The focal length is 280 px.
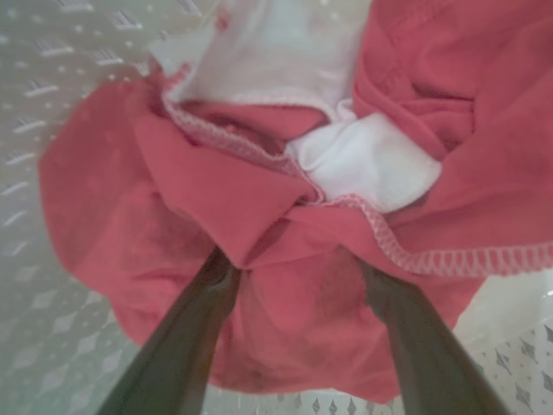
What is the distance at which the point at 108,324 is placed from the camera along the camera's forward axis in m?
0.142

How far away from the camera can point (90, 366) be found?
13.5 centimetres

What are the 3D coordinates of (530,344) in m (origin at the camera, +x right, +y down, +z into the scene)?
(0.122, 0.067, 0.121)

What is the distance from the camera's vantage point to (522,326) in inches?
4.90

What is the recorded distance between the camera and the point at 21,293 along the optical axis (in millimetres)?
110

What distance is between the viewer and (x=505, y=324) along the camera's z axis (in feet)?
0.420

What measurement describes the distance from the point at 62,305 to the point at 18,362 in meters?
0.023

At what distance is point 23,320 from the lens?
0.369ft

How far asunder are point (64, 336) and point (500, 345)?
0.202m

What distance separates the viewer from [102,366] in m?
0.140

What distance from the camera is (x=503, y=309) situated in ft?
0.413

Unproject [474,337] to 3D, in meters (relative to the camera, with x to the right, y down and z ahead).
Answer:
(0.102, 0.068, 0.135)

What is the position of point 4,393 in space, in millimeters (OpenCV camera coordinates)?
(-97, 67, 106)

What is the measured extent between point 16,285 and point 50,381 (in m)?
0.044

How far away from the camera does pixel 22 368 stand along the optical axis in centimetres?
11.2
